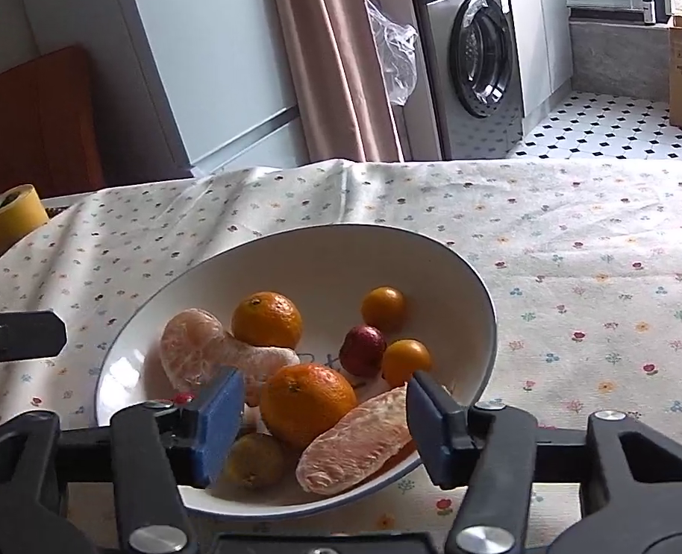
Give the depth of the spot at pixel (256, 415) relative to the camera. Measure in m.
0.262
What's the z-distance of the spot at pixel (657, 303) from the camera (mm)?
285
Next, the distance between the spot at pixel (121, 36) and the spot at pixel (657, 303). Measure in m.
1.044
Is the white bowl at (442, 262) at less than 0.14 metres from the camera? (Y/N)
N.
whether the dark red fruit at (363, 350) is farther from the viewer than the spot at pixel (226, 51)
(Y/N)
N.
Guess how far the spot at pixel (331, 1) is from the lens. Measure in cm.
117.4
